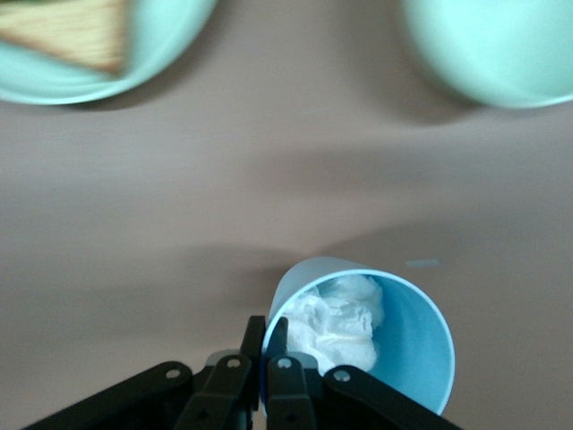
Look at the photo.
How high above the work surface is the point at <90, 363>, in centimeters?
0.0 cm
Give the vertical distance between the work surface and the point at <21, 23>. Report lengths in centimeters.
2.6 cm
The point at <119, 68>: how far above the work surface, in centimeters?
1.8 cm
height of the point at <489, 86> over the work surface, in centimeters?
2.3 cm
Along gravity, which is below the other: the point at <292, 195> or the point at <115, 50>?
the point at <292, 195>
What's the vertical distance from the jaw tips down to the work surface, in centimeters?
8.7 cm
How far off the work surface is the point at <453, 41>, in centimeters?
1.5 cm
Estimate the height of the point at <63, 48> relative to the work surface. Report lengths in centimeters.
2.4 cm
